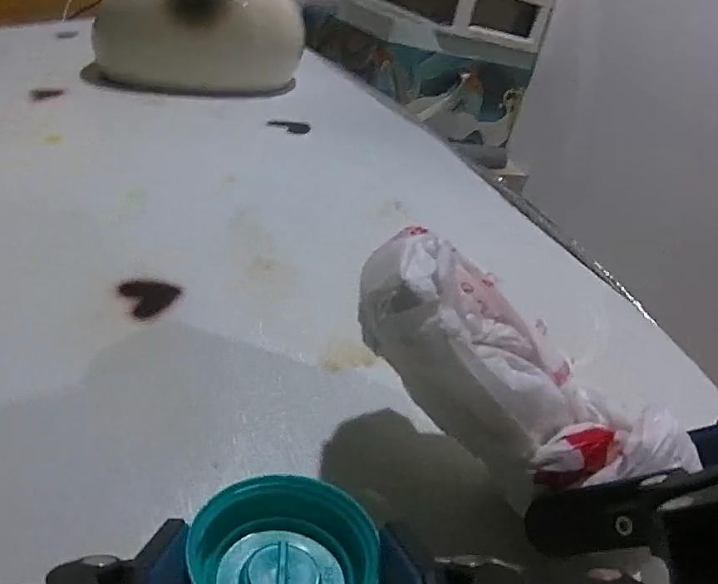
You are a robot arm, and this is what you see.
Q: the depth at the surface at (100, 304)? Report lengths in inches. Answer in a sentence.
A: The distance from the camera to the surface at (100, 304) is 9.3 inches.
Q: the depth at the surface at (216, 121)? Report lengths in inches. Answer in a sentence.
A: The distance from the camera to the surface at (216, 121) is 16.6 inches.
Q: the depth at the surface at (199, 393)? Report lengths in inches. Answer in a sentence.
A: The distance from the camera to the surface at (199, 393) is 8.2 inches.
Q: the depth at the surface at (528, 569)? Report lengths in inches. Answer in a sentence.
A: The distance from the camera to the surface at (528, 569) is 6.9 inches.
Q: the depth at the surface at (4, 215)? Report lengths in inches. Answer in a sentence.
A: The distance from the camera to the surface at (4, 215) is 11.0 inches.
